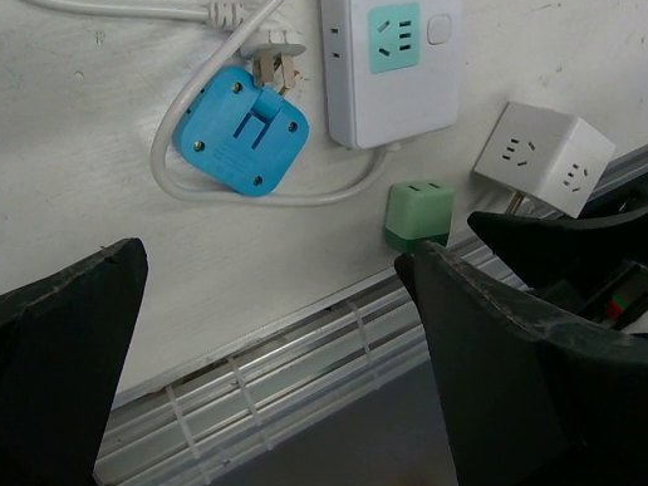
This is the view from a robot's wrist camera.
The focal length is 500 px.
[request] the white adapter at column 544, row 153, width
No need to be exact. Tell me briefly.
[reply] Just about 8 cm.
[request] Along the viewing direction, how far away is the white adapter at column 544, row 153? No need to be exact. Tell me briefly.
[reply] Looks like 33 cm.
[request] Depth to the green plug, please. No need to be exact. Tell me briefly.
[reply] Its depth is about 33 cm.
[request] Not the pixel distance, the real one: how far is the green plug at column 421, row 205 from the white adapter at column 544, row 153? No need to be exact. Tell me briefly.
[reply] It comes to 9 cm.
